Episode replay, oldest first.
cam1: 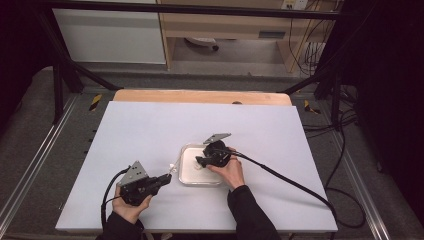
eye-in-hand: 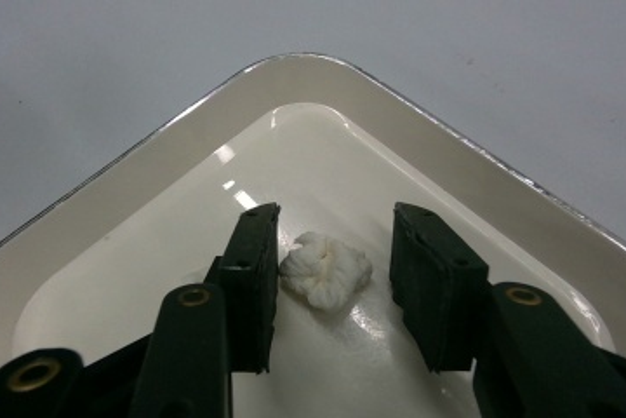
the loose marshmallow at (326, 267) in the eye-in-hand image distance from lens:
100 millimetres
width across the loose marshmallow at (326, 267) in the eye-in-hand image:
17 millimetres
